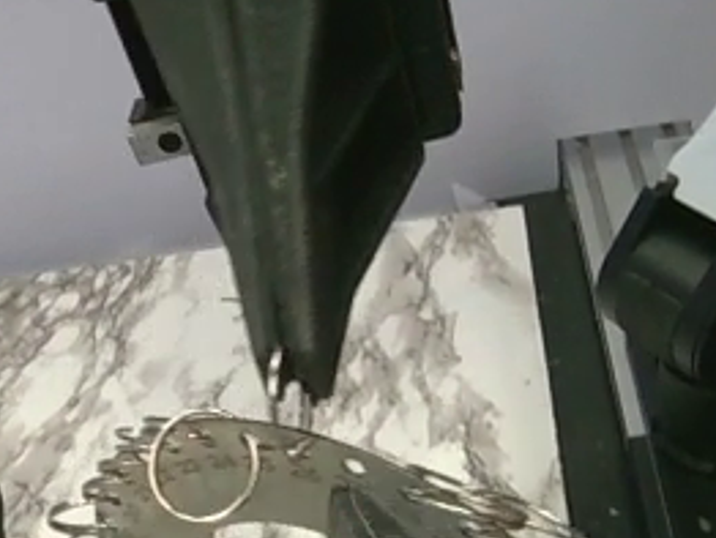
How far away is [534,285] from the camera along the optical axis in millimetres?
719

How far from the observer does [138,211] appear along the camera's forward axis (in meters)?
0.86

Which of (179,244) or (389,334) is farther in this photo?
(179,244)

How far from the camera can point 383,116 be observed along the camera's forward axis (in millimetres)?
236

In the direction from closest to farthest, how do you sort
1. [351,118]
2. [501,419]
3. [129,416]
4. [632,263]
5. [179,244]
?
1. [351,118]
2. [632,263]
3. [501,419]
4. [129,416]
5. [179,244]

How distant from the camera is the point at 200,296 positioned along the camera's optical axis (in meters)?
0.77

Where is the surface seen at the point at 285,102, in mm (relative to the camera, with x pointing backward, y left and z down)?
(-197, 13, -30)

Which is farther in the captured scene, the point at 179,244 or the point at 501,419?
the point at 179,244

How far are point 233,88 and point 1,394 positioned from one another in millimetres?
582

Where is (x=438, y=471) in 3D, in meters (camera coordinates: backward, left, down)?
(-0.603, -0.044, 0.113)

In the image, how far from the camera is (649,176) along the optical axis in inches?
31.07

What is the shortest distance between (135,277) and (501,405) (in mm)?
315

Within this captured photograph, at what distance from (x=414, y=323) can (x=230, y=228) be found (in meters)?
0.51

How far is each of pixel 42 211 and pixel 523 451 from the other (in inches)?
18.08

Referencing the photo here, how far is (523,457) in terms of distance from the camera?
1.973ft

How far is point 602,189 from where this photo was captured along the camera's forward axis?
784 millimetres

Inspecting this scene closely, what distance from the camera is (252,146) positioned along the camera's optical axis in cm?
19.8
